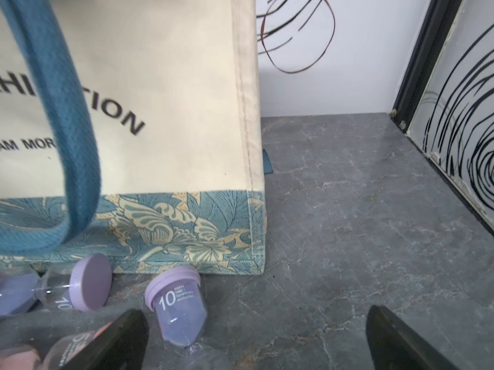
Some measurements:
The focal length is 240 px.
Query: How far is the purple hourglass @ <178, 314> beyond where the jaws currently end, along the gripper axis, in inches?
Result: It's 2 in.
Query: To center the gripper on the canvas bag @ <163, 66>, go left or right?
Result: Left, I think.
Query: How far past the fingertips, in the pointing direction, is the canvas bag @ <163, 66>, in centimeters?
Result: 8 cm from the fingertips.
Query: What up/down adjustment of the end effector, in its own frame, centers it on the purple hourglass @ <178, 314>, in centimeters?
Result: Go 7 cm down.
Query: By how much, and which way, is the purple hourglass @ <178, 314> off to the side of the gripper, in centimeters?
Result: Probably 6 cm to the left.
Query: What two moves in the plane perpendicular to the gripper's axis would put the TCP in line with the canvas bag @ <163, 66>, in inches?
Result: The gripper should go 2 in to the left and 3 in up.
